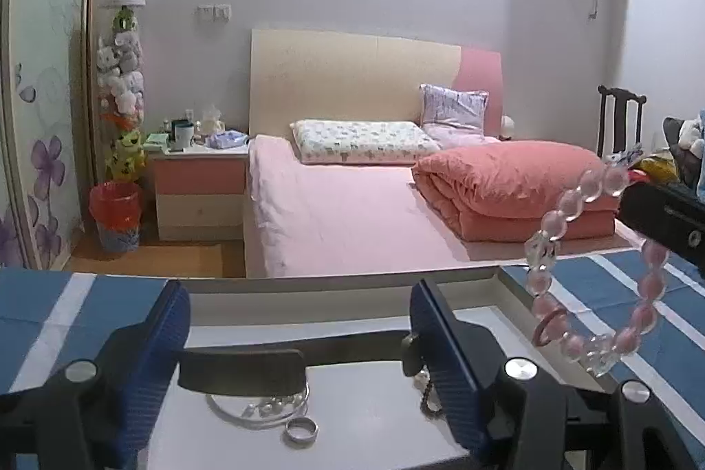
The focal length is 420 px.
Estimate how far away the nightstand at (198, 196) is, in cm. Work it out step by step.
Physical size ≈ 47.0 cm
Endpoints: (198, 144), (199, 240)
Apparent size = √((199 - 198)² + (240 - 144)²) = 96 px
Distance from the camera = focal length · physical size / apparent size = 420 · 47.0 / 96 = 205.6 cm
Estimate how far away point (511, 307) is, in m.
0.367
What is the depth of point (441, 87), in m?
2.243
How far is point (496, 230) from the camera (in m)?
1.192
